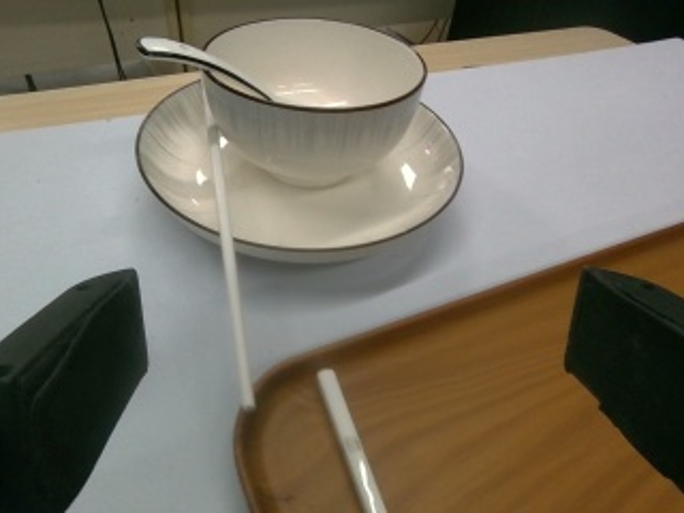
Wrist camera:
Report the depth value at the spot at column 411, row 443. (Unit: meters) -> That's 0.174 m.
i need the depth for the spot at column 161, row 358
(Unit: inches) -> It's 7.5 in away.
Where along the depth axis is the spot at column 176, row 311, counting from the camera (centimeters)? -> The spot at column 176, row 311 sits about 20.7 cm away.
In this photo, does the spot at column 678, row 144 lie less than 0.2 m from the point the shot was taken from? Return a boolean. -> false
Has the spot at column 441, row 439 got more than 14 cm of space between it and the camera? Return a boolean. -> true
